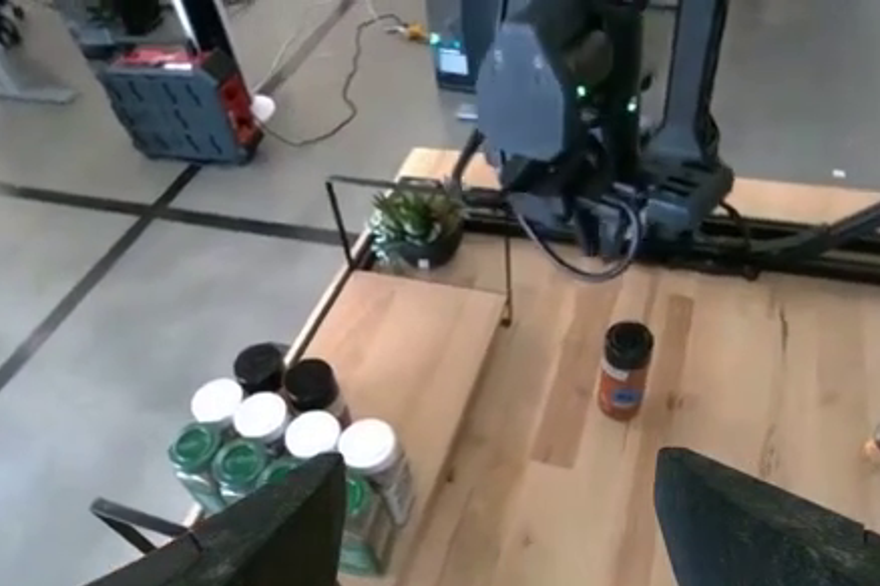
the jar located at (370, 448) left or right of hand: left
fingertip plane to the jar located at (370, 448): 36.0 cm
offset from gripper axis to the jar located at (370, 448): left 6.1 cm; down 17.8 cm
